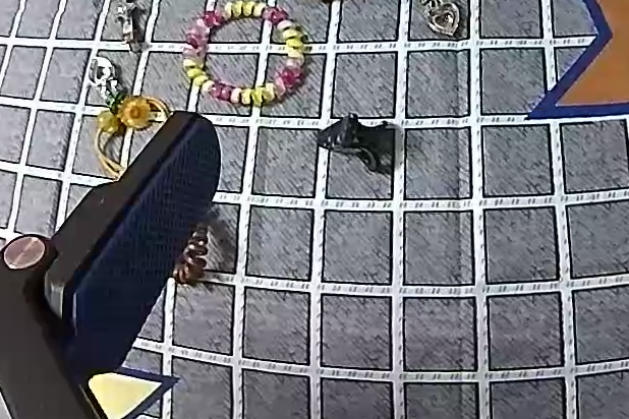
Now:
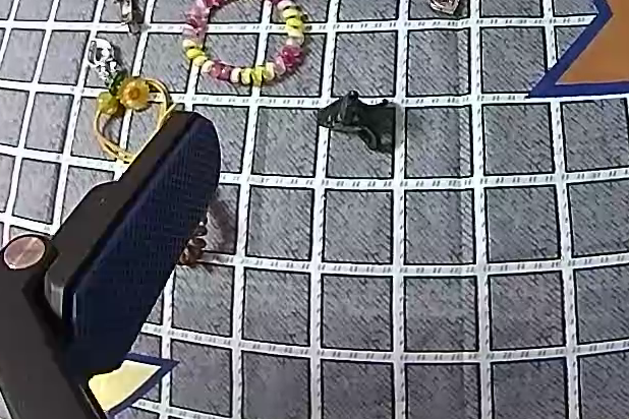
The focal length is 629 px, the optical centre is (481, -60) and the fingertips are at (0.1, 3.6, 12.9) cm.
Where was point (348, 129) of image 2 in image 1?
[348, 150]
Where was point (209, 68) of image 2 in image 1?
[209, 88]
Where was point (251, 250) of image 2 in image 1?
[251, 270]
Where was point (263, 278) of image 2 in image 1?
[262, 297]
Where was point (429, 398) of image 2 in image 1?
[427, 416]
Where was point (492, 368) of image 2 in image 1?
[490, 388]
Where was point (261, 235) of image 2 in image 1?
[261, 255]
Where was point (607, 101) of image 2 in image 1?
[606, 122]
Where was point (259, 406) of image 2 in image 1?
out of view
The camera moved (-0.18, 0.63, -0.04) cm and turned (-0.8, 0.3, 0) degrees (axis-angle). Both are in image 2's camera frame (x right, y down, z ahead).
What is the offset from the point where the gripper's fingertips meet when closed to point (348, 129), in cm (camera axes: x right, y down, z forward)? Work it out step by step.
Match in image 1: (348, 150)
Lens distortion: too large to triangulate
Estimated depth: about 29.8 cm
Right of the camera: about -6.6 cm
Down from the camera: about 9.4 cm
Offset = (right, down, depth) - fingertips = (-6.6, 9.4, 29.8) - (0.1, 3.6, 12.9) = (-6.7, 5.8, 16.9) cm
Is that point where the fingertips would close? no
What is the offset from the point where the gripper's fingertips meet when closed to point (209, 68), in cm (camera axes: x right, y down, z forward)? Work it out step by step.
Match in image 1: (209, 88)
Lens distortion: too large to triangulate
Estimated depth: about 31.1 cm
Right of the camera: about -14.6 cm
Down from the camera: about 6.9 cm
Offset = (right, down, depth) - fingertips = (-14.6, 6.9, 31.1) - (0.1, 3.6, 12.9) = (-14.7, 3.3, 18.2) cm
Is that point where the fingertips would close? no
